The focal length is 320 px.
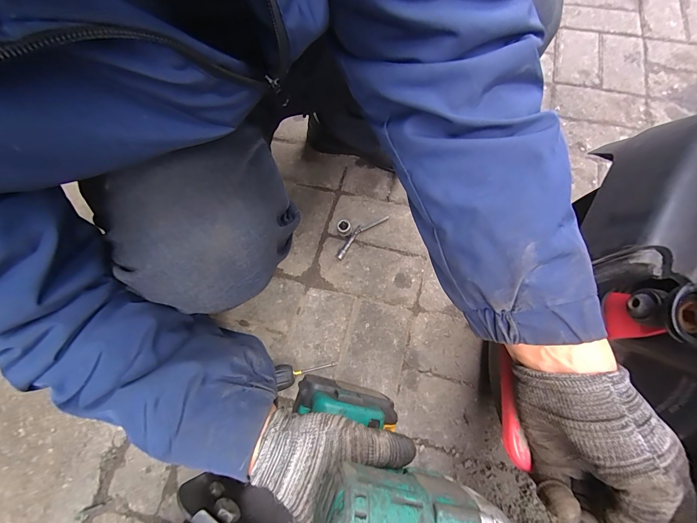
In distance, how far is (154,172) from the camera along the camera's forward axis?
0.232 meters

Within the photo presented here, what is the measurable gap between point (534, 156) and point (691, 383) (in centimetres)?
23.6

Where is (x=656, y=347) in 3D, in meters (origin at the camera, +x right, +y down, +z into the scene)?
(0.271, 0.076, 0.280)

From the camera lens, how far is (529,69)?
200 mm

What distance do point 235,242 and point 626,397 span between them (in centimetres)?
26.5

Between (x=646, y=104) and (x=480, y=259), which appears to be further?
(x=646, y=104)

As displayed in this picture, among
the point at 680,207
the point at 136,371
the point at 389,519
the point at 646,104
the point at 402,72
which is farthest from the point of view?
the point at 646,104

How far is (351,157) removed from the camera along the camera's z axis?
0.682 m

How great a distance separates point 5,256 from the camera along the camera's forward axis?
18.9cm

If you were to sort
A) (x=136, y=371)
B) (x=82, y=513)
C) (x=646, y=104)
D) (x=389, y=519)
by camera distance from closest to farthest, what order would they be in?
(x=389, y=519) → (x=136, y=371) → (x=82, y=513) → (x=646, y=104)

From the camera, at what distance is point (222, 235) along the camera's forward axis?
0.222 m

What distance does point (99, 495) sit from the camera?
478 millimetres

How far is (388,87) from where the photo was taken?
0.212 metres

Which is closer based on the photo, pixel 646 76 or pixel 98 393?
pixel 98 393

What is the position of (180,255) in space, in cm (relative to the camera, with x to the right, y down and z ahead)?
(-11.7, -0.4, 22.1)

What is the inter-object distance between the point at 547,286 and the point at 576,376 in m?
0.059

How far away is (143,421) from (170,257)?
0.390ft

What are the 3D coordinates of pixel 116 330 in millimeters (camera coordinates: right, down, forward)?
(-172, 51, 235)

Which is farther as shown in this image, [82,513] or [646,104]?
[646,104]

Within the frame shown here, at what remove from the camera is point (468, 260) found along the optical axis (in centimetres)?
21.4

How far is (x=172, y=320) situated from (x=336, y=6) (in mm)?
255

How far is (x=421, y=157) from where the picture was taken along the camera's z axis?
0.727ft

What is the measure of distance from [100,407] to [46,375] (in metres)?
0.049
